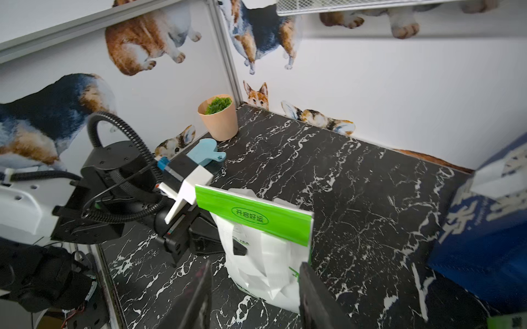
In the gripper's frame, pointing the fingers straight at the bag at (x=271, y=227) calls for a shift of 12 millimetres to the right and 24 millimetres down.
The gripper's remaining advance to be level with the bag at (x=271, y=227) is 55 millimetres.
